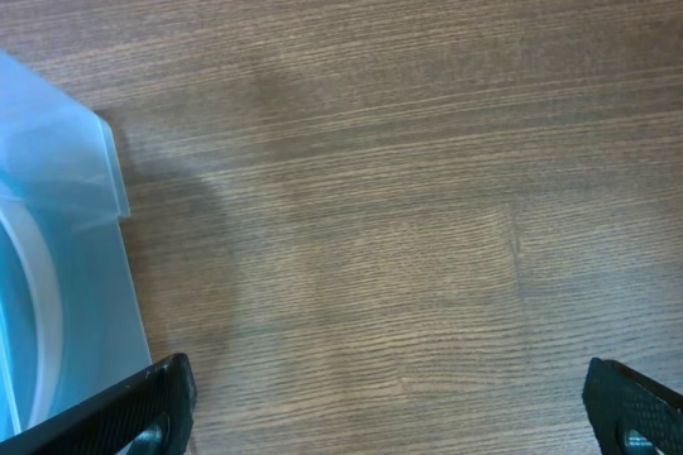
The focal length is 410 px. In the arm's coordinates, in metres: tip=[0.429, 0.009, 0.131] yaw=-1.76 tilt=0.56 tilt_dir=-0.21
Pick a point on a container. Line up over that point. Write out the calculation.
Container: at (72, 343)
Spot straight below the gripper: (397, 319)
Gap right in the image ~ -0.141 m
Gap up in the image ~ -0.007 m
Image right, in the arm's axes = (cos(yaw), sin(yaw)) = (cos(-1.76), sin(-1.76)) = (-0.188, -0.982)
Image up, in the arm's axes = (-sin(yaw), cos(yaw)) = (0.982, -0.188)
Move = gap right * image right + gap up * image up = -0.141 * (-0.188, -0.982) + (-0.007) * (0.982, -0.188) = (0.020, 0.140) m
Target = tip + move = (0.429, 0.009) + (0.020, 0.140) = (0.449, 0.149) m
Distance to move = sqrt(0.020**2 + 0.140**2) = 0.141 m
Lined up before the move (within 0.02 m)? 0.141 >= 0.02, so no
